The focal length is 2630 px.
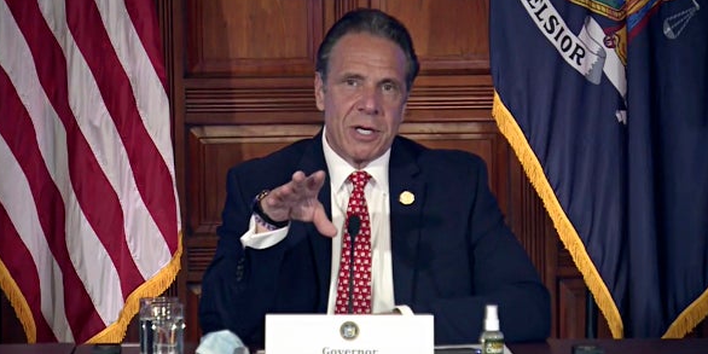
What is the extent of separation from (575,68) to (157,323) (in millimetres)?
2335

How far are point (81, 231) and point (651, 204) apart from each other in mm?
1779

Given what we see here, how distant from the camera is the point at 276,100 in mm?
8383

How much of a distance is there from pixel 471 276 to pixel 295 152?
70 cm

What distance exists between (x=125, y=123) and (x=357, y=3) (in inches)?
33.2

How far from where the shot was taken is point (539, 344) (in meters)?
6.88

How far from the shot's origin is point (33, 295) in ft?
26.9

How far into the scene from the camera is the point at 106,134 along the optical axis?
26.7ft

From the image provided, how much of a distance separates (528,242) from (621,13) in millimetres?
843

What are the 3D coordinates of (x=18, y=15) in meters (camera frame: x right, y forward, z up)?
(-1.03, 8.09, 0.50)

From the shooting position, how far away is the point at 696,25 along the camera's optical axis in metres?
8.22

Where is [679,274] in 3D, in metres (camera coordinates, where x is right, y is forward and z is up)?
(1.04, 8.41, -0.31)

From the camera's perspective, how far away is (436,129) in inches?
330

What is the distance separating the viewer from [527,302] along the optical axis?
7.47 m

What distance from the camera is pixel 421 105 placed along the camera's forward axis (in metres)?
8.35

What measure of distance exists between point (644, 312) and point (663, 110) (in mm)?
644

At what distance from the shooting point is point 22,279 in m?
8.18

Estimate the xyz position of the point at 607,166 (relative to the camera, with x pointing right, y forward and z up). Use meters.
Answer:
(0.80, 8.27, 0.03)
